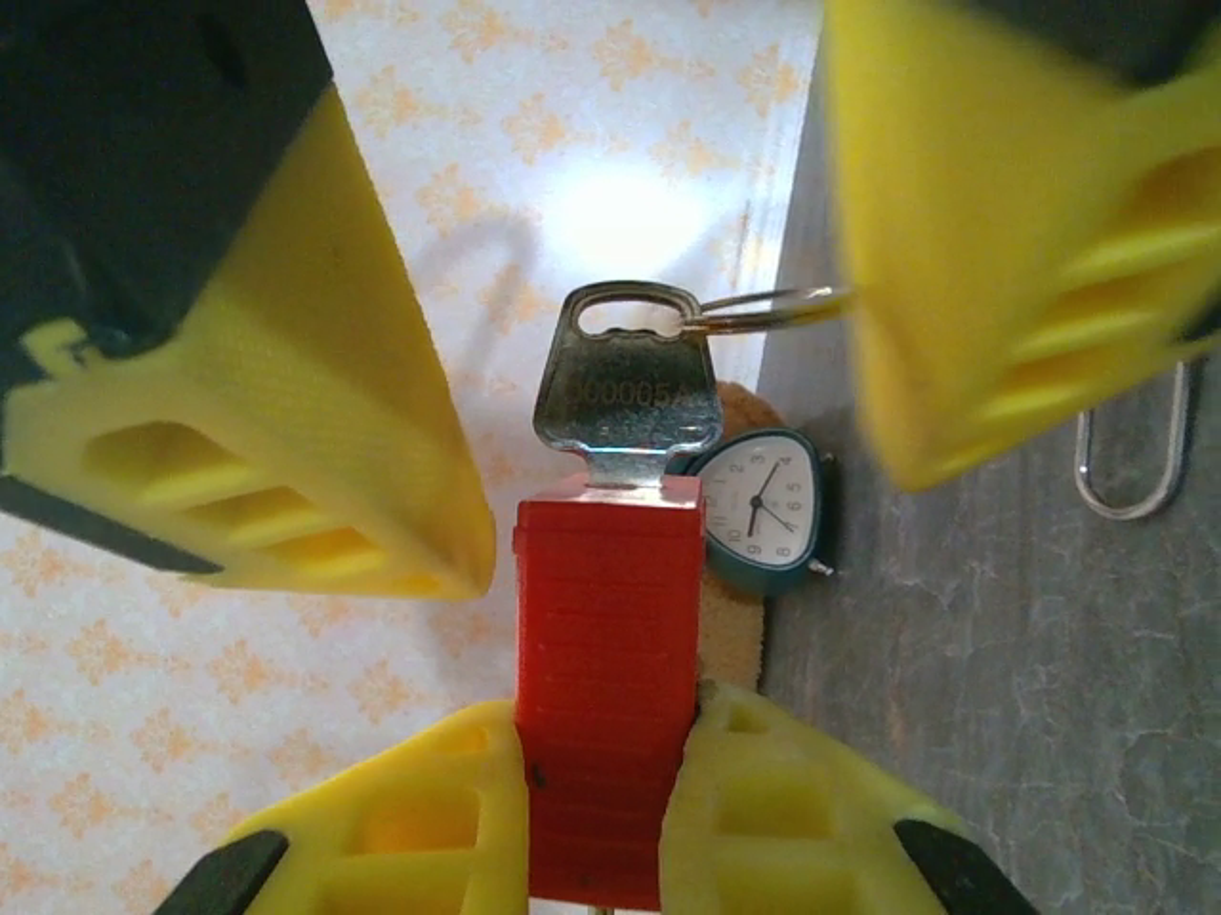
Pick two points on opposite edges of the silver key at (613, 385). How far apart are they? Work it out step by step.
Real span ≈ 2.2 cm
Opposite edges: (540, 385), (714, 385)
Span in pixels = 714 - 540 = 174 px
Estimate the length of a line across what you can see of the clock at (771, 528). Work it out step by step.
Real span ≈ 8.8 cm
Opposite edges: (736, 439), (794, 586)
Span in pixels = √((794 - 736)² + (586 - 439)²) = 158 px
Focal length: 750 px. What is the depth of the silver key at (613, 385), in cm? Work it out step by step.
Distance = focal length × real span / span in pixels = 750 × 2.2 / 174 = 9.5 cm
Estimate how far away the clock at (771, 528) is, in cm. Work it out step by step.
Distance = focal length × real span / span in pixels = 750 × 8.8 / 158 = 41.8 cm
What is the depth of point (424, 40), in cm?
61.0
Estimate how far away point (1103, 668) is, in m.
0.20
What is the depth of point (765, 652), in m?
0.50
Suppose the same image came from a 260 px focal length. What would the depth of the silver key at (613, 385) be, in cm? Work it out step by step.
Distance = focal length × real span / span in pixels = 260 × 2.2 / 174 = 3.3 cm
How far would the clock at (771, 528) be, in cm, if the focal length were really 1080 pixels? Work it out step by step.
Distance = focal length × real span / span in pixels = 1080 × 8.8 / 158 = 60.2 cm
